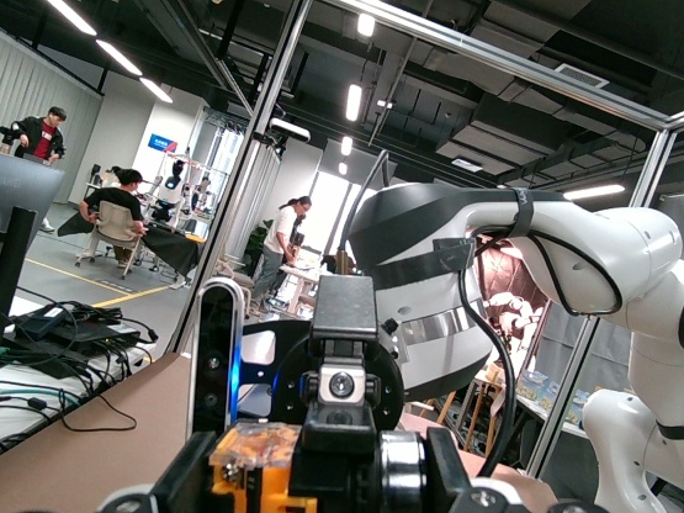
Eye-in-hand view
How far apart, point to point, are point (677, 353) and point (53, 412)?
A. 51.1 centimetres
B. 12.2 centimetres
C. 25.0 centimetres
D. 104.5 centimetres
D
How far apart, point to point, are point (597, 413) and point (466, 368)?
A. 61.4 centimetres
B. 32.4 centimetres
A
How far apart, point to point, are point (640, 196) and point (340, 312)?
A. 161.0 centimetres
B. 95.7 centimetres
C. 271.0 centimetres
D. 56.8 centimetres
A
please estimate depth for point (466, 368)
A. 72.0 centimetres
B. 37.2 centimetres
B
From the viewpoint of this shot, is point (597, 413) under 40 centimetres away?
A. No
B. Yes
A
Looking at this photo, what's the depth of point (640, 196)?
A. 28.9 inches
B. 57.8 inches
B
